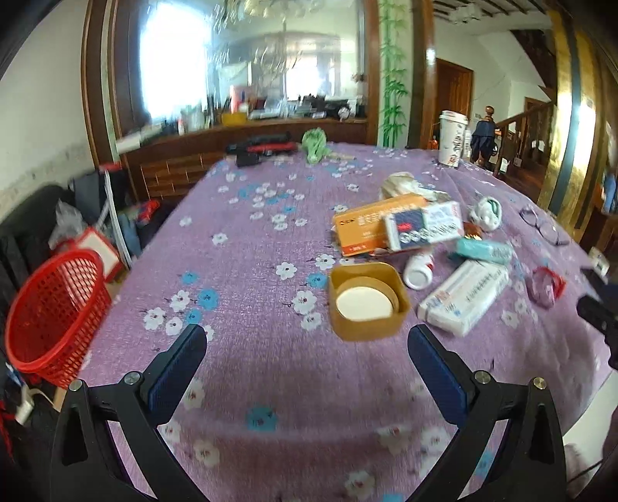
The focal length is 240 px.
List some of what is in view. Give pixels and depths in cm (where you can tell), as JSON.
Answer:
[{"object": "purple flowered tablecloth", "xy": [251, 270], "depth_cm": 25.6}, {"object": "tan paper tub", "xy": [367, 305], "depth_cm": 20.3}, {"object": "orange box", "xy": [370, 228], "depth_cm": 24.8}, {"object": "red mesh basket", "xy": [54, 317]}]

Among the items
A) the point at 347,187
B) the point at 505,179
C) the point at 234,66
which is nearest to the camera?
the point at 347,187

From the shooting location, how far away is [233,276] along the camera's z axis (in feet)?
0.815

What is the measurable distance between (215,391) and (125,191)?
49.58 inches

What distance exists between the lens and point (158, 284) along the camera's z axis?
233 millimetres

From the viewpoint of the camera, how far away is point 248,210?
1.220 ft

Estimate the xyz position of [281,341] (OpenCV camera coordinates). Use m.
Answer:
(-0.021, 0.069, 0.186)

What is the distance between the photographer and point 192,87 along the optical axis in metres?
0.852

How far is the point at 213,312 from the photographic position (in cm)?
20.8

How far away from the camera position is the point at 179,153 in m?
0.865

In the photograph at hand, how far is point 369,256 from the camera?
0.272 meters

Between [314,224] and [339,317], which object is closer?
[339,317]

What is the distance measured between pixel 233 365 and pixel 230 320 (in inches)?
1.83

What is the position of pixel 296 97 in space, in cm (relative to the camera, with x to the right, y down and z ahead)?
(-4.8, -69.9, 87.3)

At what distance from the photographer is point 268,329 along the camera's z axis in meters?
0.196

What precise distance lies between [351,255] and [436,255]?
0.380 ft

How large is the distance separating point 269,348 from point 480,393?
158mm

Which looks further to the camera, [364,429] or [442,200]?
[442,200]
